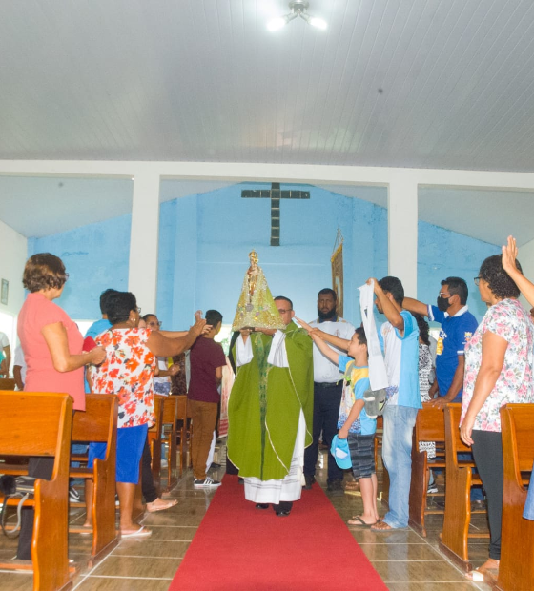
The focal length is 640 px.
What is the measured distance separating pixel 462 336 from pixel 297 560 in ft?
7.18

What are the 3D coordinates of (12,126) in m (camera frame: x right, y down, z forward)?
(-3.02, -2.01, 7.59)

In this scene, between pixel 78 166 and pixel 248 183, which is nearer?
pixel 78 166

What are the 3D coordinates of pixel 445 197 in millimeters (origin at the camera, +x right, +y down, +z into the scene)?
(3310, -1809, 11836)

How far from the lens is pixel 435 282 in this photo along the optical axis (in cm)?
1376

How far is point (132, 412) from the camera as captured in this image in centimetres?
411

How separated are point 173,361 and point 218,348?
4.51ft

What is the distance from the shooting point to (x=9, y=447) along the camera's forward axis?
291 centimetres

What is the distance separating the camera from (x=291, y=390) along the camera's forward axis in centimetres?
501

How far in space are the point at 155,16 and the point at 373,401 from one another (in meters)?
3.88

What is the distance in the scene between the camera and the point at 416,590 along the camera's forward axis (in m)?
3.09

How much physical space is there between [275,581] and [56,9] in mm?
4973

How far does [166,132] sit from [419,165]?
11.1ft

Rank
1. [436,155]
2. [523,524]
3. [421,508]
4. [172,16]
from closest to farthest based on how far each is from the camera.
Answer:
[523,524] → [421,508] → [172,16] → [436,155]

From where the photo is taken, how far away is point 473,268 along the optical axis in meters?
13.8

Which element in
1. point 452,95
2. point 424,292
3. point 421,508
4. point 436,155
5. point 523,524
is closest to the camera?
point 523,524

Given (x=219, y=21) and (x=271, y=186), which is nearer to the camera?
(x=219, y=21)

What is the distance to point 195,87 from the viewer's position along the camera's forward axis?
6.82 metres

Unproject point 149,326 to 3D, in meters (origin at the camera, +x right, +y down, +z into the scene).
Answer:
(-1.26, 0.33, 6.83)

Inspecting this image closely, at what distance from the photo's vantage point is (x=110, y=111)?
729cm

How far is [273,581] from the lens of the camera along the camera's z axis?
123 inches

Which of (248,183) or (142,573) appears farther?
(248,183)

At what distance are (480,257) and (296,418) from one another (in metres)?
9.99
